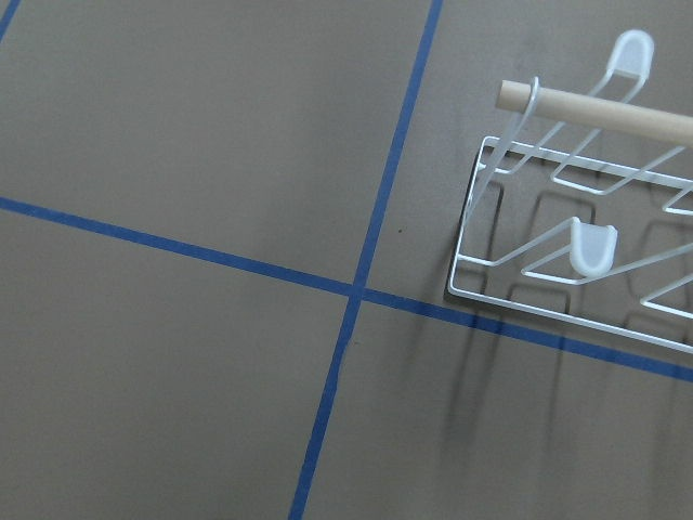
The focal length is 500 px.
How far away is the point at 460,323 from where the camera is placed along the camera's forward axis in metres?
0.38

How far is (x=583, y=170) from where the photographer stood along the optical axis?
40.3 centimetres

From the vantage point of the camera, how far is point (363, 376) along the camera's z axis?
0.38m

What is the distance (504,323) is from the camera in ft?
1.24

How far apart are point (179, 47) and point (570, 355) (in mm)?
424

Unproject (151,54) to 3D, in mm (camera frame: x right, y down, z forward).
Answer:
(-180, -187, 458)

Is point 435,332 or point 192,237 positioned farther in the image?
point 192,237

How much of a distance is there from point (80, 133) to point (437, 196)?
31.7 centimetres

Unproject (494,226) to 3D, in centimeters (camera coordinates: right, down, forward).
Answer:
(11.6, -2.5, 39.6)

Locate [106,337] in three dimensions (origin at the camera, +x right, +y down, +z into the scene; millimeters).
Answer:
(-190, 62, 394)

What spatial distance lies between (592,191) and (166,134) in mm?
358

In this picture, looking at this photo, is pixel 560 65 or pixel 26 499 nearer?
pixel 26 499

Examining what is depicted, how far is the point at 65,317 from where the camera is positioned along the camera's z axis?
40.0cm

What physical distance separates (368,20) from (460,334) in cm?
29.1

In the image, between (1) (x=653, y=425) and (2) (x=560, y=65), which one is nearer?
(1) (x=653, y=425)

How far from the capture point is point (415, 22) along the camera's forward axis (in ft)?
1.48

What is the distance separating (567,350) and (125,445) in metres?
0.34

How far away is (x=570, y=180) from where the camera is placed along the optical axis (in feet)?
1.32

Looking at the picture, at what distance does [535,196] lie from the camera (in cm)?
40.0

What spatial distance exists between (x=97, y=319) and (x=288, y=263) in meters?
0.16

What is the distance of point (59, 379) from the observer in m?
0.39
